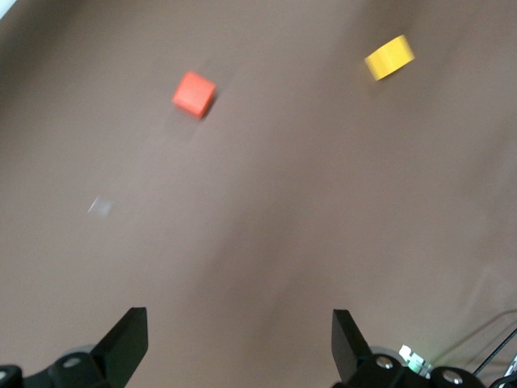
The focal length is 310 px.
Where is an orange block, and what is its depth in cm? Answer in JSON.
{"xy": [192, 96], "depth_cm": 50.2}
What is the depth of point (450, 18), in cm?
63.0
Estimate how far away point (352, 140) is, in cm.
60.5
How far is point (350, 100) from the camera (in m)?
0.601
